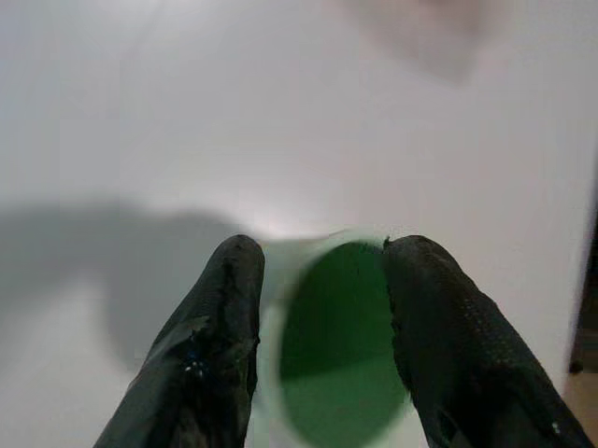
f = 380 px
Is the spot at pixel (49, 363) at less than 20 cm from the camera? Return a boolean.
true

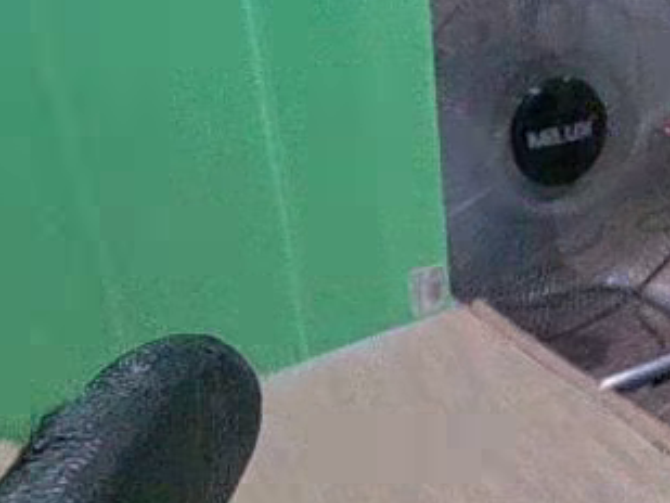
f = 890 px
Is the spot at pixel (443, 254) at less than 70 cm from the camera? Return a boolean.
true

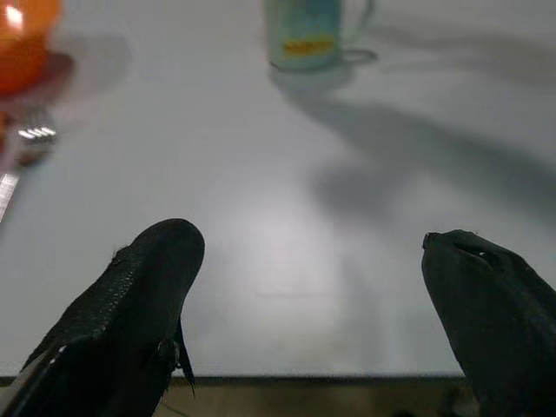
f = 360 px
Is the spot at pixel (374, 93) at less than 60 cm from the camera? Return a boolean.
true

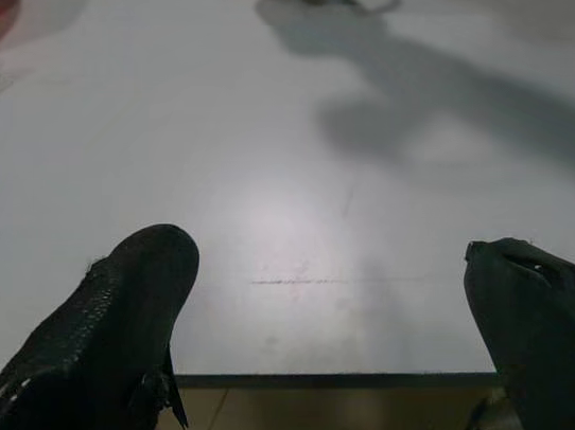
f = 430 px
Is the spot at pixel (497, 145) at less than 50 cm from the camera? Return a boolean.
true

